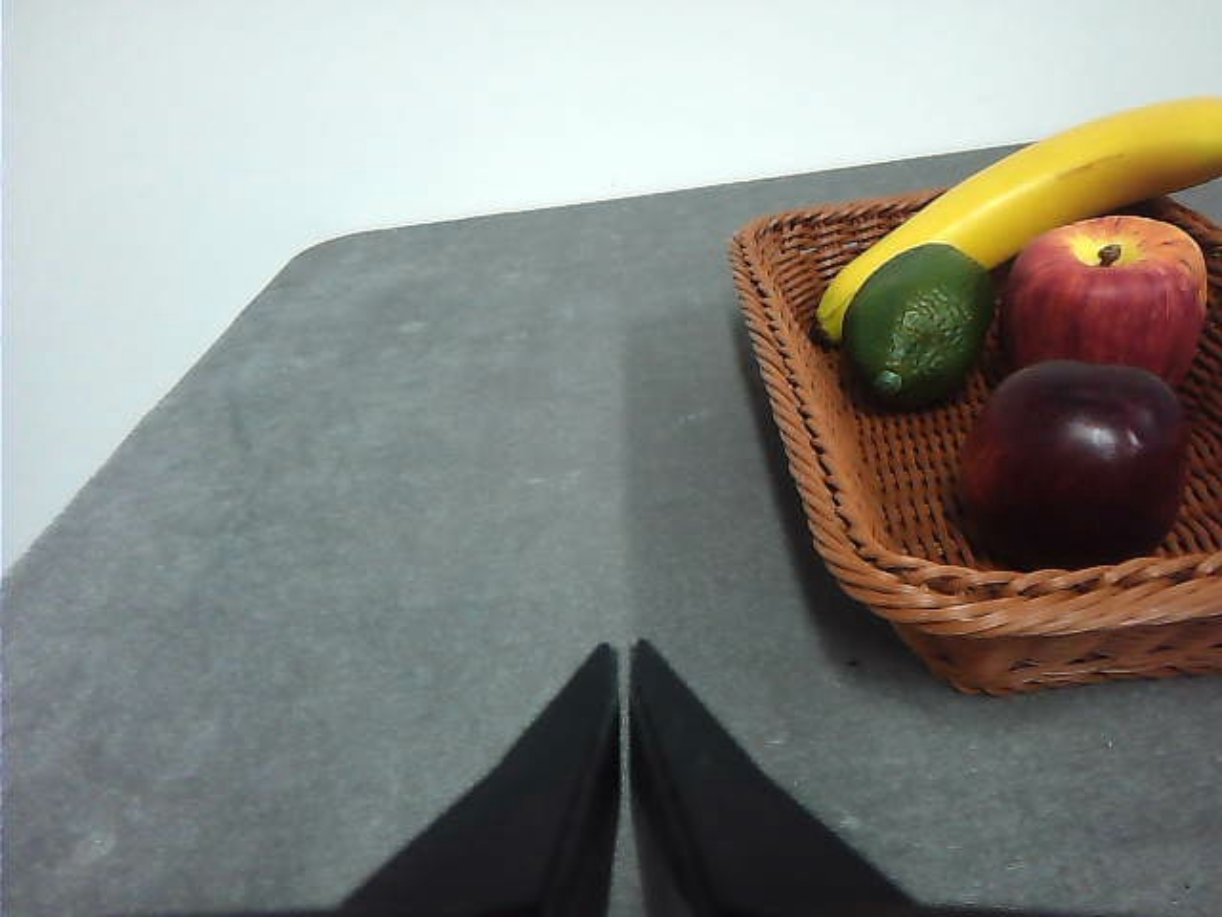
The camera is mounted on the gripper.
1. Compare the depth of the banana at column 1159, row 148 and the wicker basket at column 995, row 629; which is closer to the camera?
the wicker basket
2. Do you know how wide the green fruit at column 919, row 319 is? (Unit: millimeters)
52 millimeters
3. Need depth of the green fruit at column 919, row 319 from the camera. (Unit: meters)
0.335 meters
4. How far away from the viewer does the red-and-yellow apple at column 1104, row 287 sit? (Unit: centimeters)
30.1 centimeters
